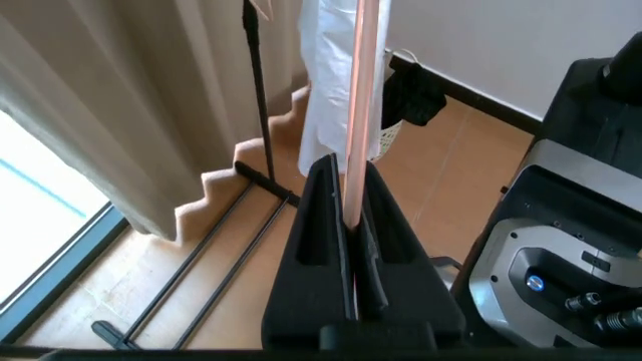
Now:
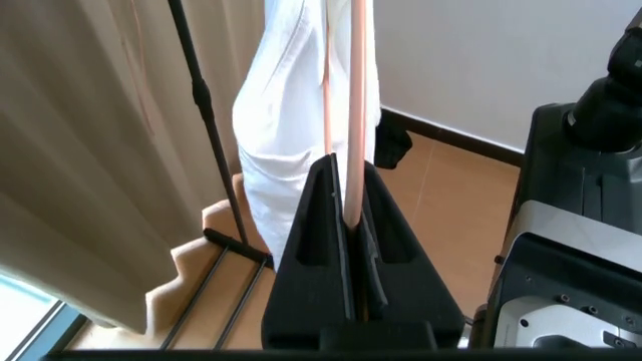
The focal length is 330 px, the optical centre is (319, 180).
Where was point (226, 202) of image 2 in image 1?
[259, 140]
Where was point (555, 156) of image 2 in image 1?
[580, 105]
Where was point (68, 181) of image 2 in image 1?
[125, 88]
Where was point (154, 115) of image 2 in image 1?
[203, 40]
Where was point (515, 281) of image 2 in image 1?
[514, 205]
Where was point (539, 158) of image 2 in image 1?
[565, 104]
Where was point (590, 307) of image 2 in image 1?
[578, 234]
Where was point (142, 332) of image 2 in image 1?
[173, 239]
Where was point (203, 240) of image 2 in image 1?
[232, 171]
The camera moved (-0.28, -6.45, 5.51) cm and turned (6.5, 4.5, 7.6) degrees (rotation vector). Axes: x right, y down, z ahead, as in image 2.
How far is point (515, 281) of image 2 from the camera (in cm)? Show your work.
Same point in image 1: (514, 205)
Lens distortion: small
With the camera's turn undone = (514, 205) rotated by (-6.5, -4.5, -7.6) degrees = (486, 217)
Disparity in y = 217 − 281 = -64 px
Pixels from centre = 217 − 180 = 37 px
Depth = (focal length × move down − pixels from centre × move ahead) ÷ disparity = (330 × (-6.45) − 37 × 5.51) ÷ (-64) = (-2128.5 − 203.87) ÷ (-64) = -2332.37 ÷ (-64) = 36.4 cm
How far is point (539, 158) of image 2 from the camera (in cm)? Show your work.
Same point in image 1: (565, 104)
Lens distortion: small
With the camera's turn undone = (565, 104) rotated by (-6.5, -4.5, -7.6) degrees = (513, 118)
Disparity in y = 118 − 158 = -40 px
Pixels from centre = 118 − 180 = -62 px
Depth = (focal length × move down − pixels from centre × move ahead) ÷ disparity = (330 × (-6.45) − (-62) × 5.51) ÷ (-40) = (-2128.5 − (-341.62)) ÷ (-40) = -1786.88 ÷ (-40) = 44.7 cm
